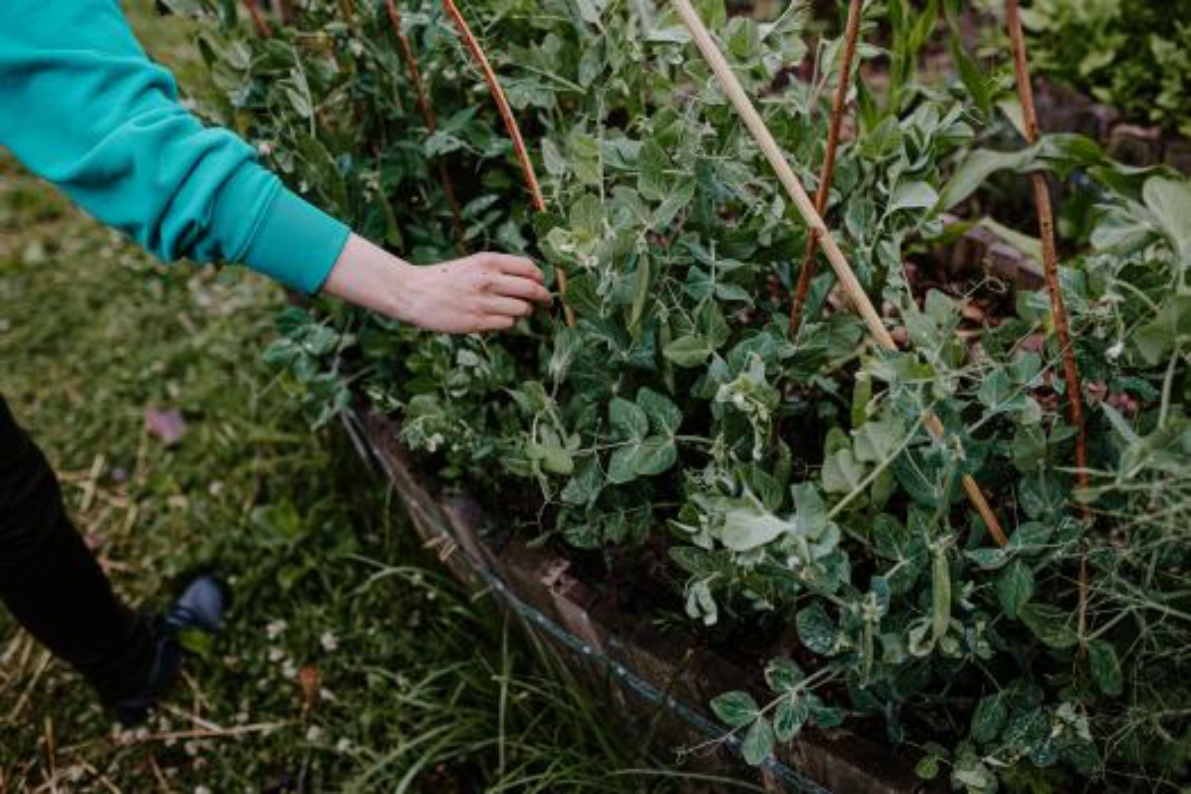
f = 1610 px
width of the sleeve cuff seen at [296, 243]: 8 cm
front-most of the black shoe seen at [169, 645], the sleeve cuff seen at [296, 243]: The sleeve cuff
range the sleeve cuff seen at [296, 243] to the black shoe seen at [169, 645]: 72 cm
